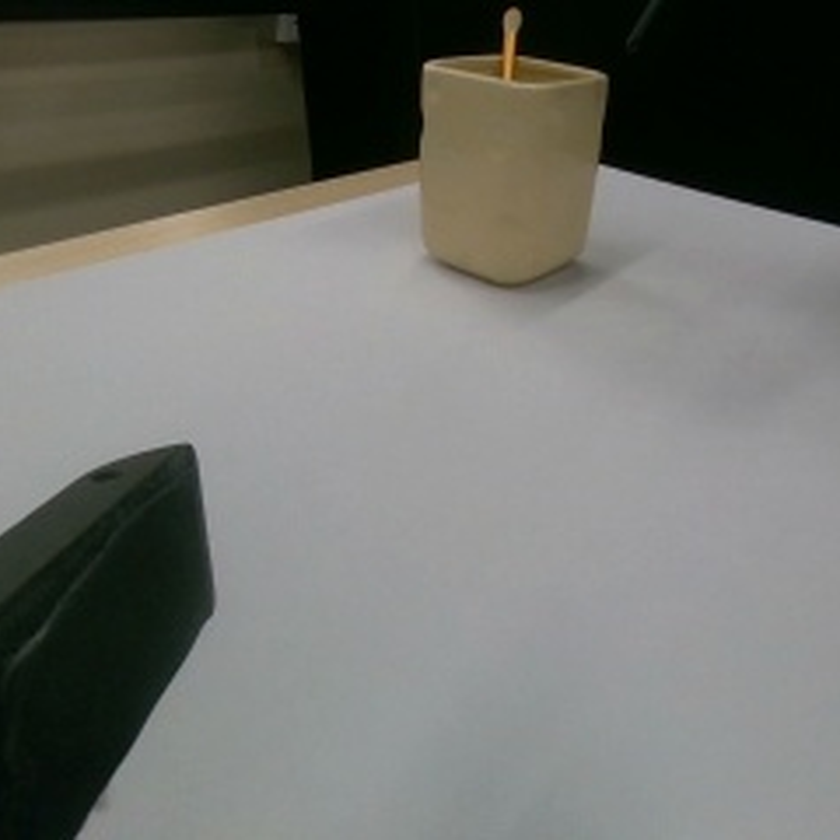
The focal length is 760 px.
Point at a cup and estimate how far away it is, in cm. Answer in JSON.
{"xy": [512, 166], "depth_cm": 39.1}
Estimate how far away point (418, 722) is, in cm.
19.5
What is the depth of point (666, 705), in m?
0.205
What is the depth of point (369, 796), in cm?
17.8
